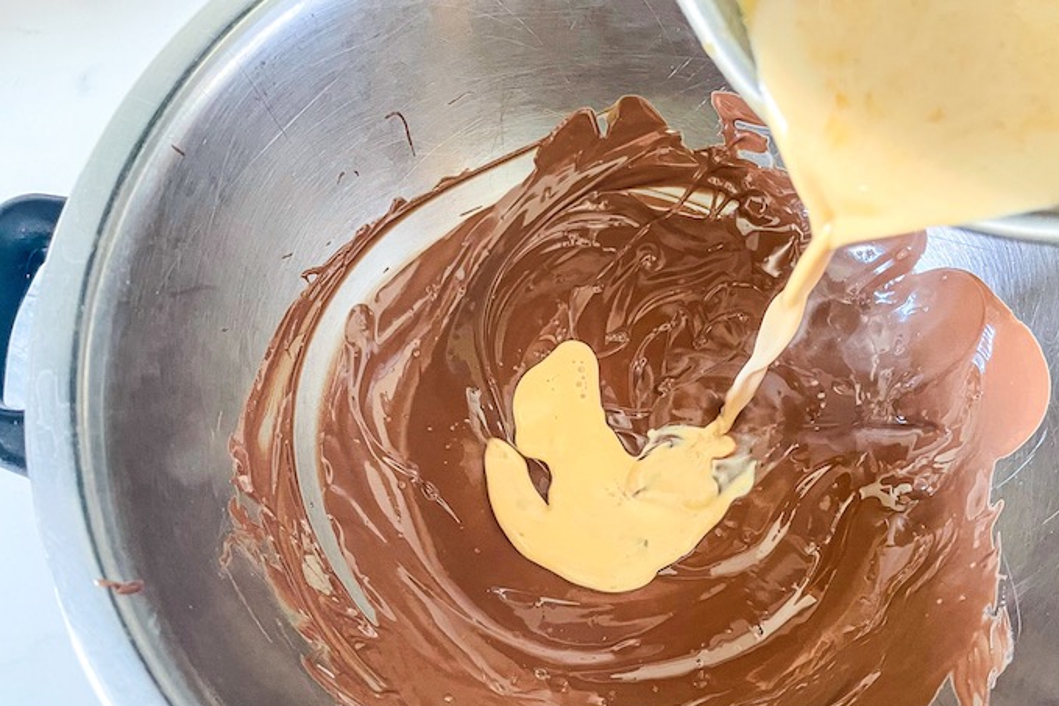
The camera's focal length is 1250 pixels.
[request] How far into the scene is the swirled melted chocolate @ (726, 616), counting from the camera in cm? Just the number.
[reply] 27.7
